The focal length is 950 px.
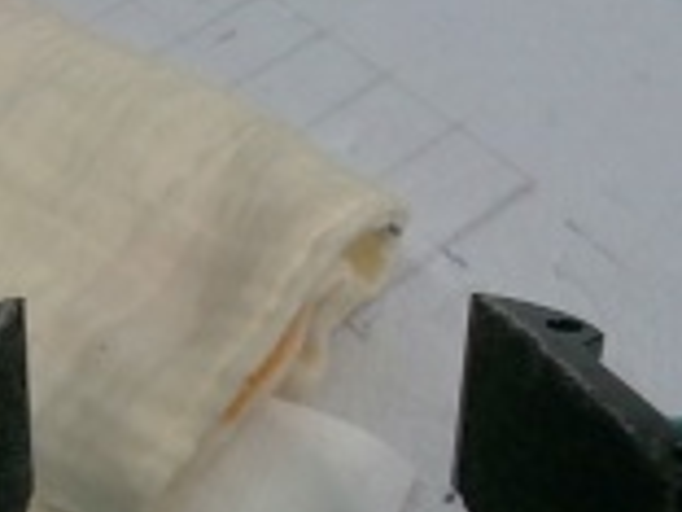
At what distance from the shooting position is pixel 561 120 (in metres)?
0.200

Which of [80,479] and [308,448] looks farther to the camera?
[308,448]

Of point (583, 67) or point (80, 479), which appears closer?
point (80, 479)

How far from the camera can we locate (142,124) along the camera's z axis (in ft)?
0.527

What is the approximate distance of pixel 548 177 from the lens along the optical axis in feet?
0.625

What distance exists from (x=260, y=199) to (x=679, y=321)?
0.257ft

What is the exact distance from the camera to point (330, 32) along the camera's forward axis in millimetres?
214

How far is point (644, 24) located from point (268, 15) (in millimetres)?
78

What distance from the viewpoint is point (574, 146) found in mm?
196

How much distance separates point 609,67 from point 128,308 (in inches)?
4.81

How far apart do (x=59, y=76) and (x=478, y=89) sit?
0.279ft

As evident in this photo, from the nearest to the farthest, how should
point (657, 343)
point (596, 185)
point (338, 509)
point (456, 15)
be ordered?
1. point (338, 509)
2. point (657, 343)
3. point (596, 185)
4. point (456, 15)

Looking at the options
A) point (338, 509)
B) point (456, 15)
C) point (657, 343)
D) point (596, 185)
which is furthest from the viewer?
point (456, 15)

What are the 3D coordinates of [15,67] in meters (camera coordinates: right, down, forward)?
(-0.060, -0.035, 0.171)

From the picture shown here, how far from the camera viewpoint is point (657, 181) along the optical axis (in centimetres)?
19.1

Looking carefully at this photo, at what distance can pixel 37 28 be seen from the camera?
178 mm

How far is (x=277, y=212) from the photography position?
13.1cm

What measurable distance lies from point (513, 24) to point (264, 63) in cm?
5.3

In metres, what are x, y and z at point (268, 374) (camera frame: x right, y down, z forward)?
(-0.011, 0.017, 0.136)

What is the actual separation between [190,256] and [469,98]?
0.088 metres

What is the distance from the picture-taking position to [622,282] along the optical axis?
0.578 ft

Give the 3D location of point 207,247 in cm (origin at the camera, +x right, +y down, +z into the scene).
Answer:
(-1.9, -0.1, 13.4)

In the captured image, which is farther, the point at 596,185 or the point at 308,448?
the point at 596,185
